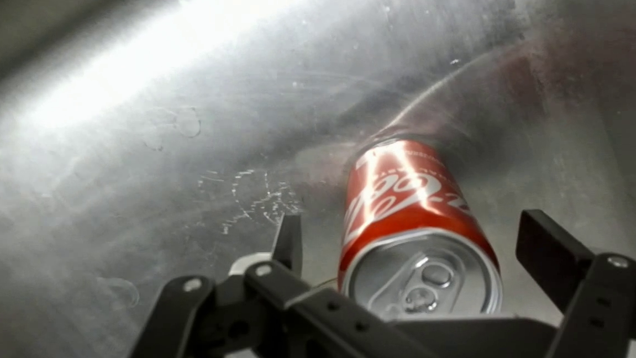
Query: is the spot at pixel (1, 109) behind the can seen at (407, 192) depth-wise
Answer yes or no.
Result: Yes
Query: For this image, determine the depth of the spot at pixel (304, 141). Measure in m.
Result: 0.228 meters from the camera.
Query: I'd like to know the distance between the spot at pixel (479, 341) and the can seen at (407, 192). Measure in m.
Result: Straight line: 0.074 meters.
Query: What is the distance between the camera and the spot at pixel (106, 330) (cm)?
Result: Estimated at 27.9 centimeters.
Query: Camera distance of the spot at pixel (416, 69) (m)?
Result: Estimated at 0.209 meters.
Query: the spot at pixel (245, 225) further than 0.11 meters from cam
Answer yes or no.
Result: Yes
